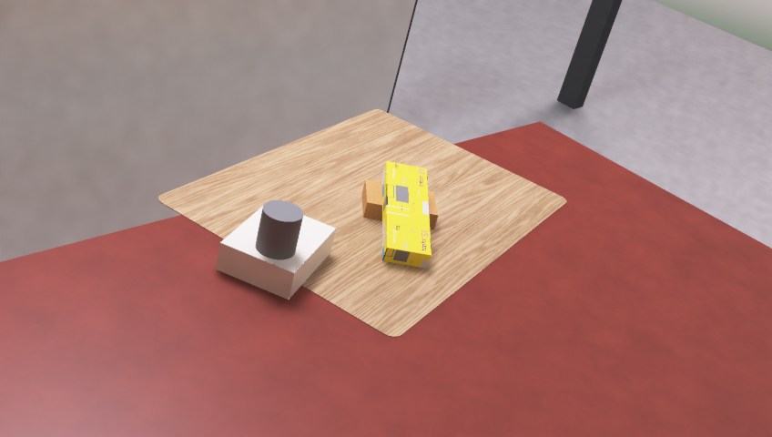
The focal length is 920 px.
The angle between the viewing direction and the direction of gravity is 61°.
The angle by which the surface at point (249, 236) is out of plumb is 90°.
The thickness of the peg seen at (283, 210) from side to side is 1.8 inches.
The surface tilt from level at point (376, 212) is 90°.
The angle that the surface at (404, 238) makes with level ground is 13°.
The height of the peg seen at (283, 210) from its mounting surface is 2.0 inches.
